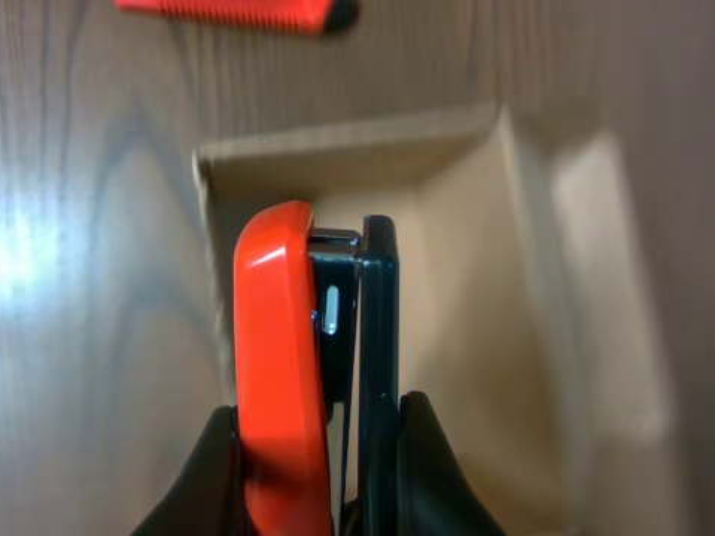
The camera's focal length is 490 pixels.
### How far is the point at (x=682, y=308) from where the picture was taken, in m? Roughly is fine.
About 0.36 metres.

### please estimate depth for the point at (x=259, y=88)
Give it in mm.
About 298 millimetres.

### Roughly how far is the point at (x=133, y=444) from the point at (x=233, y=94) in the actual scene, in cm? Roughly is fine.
About 22 centimetres.

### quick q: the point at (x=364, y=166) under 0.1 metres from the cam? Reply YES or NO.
NO.

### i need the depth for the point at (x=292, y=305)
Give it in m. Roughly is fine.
About 0.07 metres.

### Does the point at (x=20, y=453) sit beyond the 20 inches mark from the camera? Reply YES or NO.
NO.

